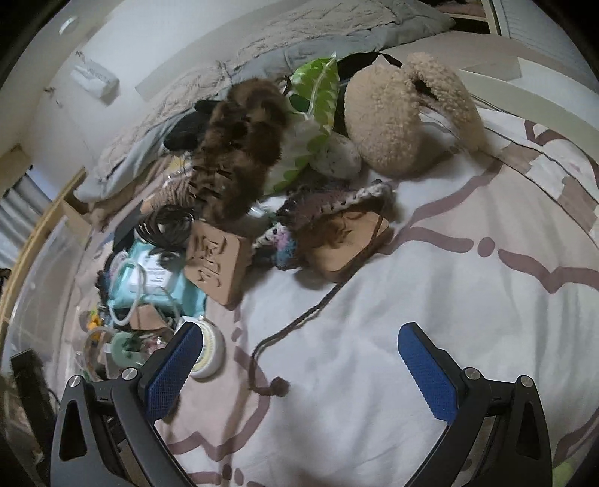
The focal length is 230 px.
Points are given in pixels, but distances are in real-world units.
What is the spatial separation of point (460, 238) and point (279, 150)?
0.138 m

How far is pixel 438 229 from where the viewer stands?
0.445ft

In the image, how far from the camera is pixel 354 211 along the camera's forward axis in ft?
0.582

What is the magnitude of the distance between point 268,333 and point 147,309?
0.450 ft

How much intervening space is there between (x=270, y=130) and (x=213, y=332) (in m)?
0.162

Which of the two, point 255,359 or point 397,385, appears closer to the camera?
point 397,385

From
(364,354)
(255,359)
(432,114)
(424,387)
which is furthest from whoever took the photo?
(432,114)

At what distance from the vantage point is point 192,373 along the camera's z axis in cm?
15.8

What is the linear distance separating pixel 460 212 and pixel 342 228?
91mm

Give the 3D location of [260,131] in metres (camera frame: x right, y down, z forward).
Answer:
(-0.029, -0.088, 0.143)

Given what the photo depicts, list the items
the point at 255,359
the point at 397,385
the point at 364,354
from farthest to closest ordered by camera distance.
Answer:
the point at 255,359
the point at 364,354
the point at 397,385

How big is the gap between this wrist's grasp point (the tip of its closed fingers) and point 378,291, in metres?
0.050

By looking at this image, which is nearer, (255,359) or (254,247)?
(255,359)

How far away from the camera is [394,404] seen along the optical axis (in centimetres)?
9.4

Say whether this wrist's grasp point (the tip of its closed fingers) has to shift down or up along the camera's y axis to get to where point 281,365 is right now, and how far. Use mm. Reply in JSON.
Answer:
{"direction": "down", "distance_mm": 36}

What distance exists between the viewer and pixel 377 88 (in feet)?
0.450

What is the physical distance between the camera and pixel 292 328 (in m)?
0.155

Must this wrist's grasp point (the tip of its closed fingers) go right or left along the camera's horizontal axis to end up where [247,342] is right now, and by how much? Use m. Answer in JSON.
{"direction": "left", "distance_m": 0.043}

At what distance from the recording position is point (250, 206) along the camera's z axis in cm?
17.7

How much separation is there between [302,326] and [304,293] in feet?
0.083

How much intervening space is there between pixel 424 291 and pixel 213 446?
18.2 centimetres

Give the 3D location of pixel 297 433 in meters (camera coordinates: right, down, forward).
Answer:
(-0.002, 0.102, 0.105)

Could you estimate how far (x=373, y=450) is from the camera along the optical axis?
0.082m

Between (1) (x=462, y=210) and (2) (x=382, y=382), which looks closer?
(2) (x=382, y=382)

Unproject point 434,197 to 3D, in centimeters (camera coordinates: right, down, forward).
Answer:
(10.0, -4.5, 14.9)

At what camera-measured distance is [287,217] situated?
0.492 feet

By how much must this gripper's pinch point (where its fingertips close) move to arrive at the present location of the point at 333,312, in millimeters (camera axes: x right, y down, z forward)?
(19, 0, 17)
